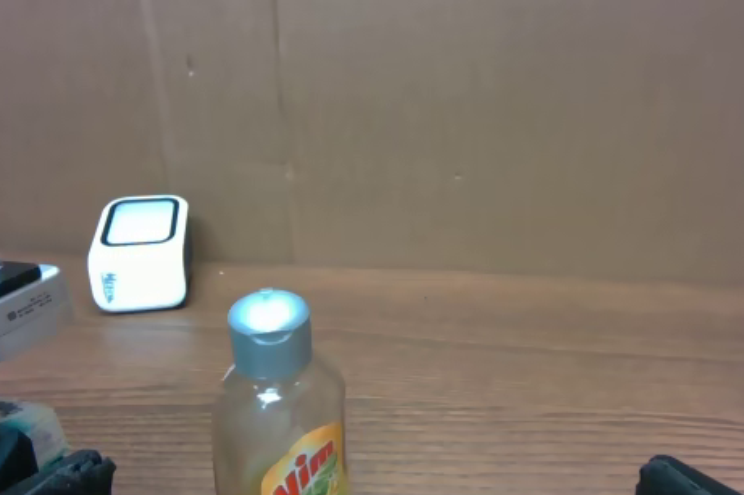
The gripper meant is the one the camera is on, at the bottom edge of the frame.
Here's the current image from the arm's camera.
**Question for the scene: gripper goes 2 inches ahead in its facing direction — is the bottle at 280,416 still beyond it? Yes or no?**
Yes

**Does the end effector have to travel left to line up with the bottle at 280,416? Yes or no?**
Yes

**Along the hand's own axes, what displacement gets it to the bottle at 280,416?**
Left: 1.7 inches, down: 2.3 inches, forward: 3.6 inches

